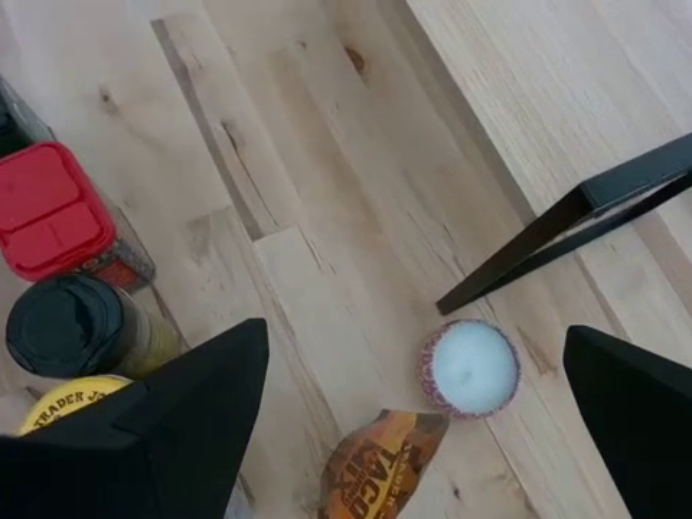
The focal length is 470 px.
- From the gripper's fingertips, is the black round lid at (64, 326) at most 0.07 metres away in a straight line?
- No
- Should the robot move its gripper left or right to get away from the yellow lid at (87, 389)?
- Right
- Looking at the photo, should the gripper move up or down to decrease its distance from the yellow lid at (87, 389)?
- Down
